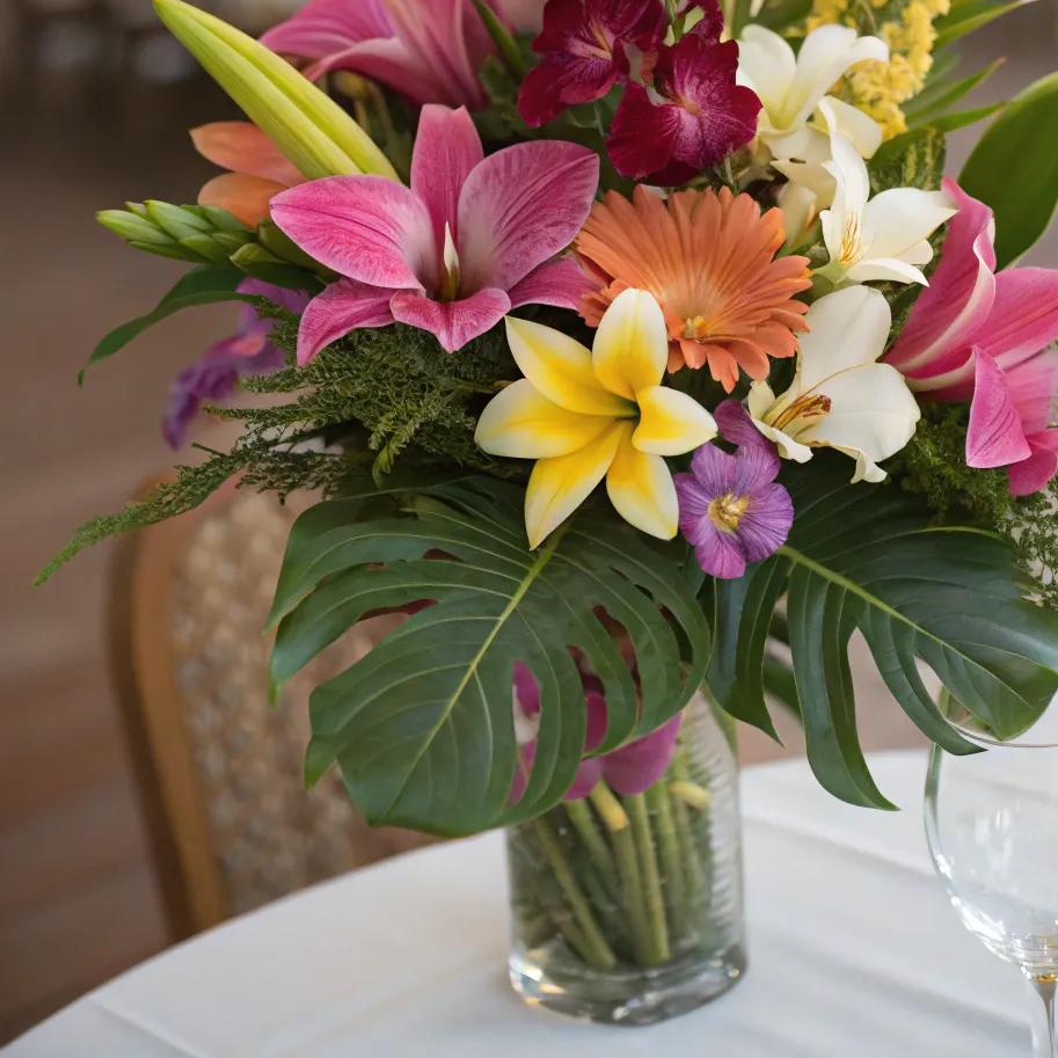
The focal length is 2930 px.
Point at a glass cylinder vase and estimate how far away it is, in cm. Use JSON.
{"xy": [632, 889], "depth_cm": 130.3}
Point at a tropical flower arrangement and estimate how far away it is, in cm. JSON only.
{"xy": [665, 268], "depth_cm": 116.0}
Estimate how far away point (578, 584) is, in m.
1.136
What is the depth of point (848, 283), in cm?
117.8
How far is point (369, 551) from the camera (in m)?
1.112
